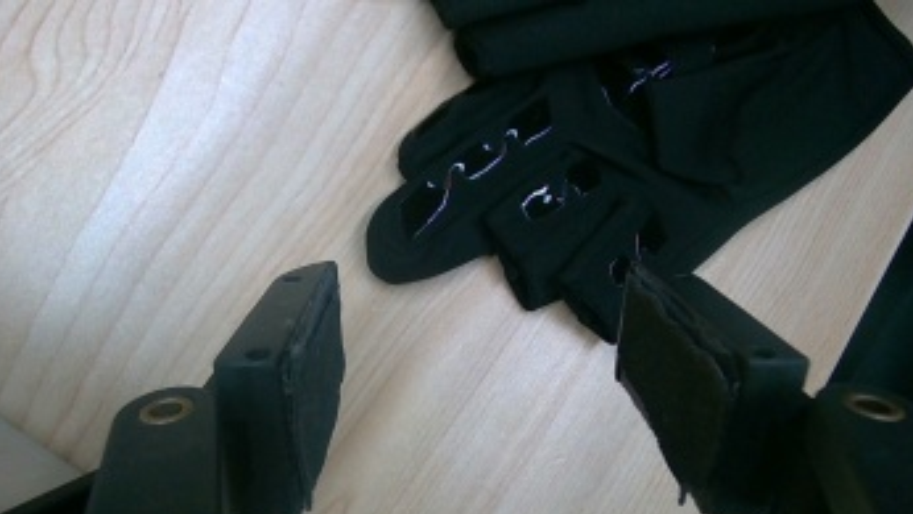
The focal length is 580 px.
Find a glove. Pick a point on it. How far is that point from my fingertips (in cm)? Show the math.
Where the fingertips would meet: pixel (468, 291), depth ~ 10.8 cm
Glove: pixel (592, 164), depth ~ 18.9 cm
Forward = object depth - fingertip depth = 18.9 - 10.8 = 8.1 cm
Right of the fingertips ~ 4.4 cm
Down from the fingertips ~ -4.6 cm
Distance = sqrt(forward**2 + right**2 + down**2) = sqrt(8.1**2 + 4.4**2 + (-4.6)**2) = 10.3 cm
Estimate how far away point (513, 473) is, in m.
0.187
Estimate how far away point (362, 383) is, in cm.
18.1
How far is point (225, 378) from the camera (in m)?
0.077
